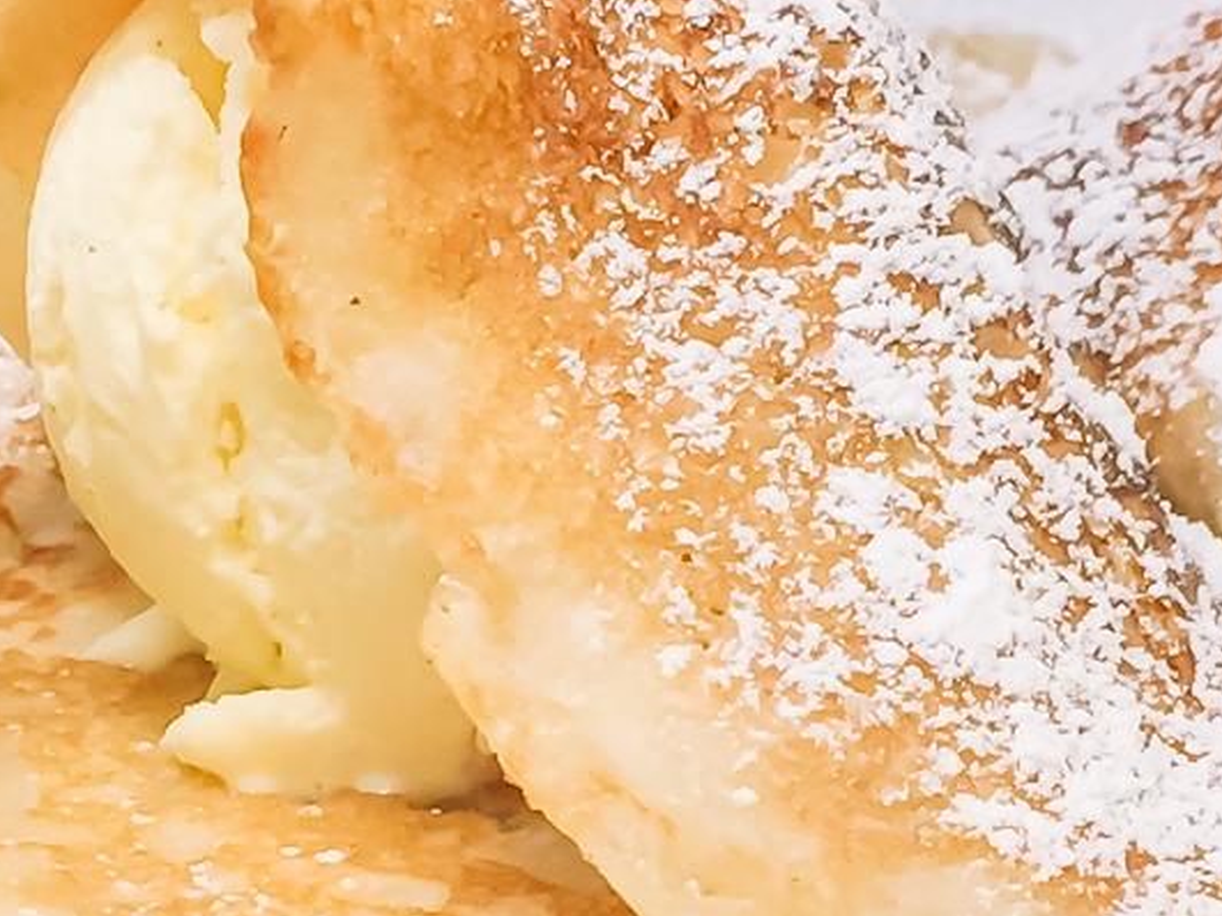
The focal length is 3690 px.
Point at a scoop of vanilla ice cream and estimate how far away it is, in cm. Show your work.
Pixel: (219, 426)
Endpoints: (100, 51), (339, 788)
Size in pixels = √((339 − 100)² + (788 − 51)²) = 775 px
Actual size ≈ 5.3 cm
Distance from the camera = focal length × actual size / size in pixels = 3690 × 5.3 / 775 = 25.2 cm
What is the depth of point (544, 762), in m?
0.22
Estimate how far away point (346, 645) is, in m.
0.25
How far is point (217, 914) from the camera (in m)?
0.23
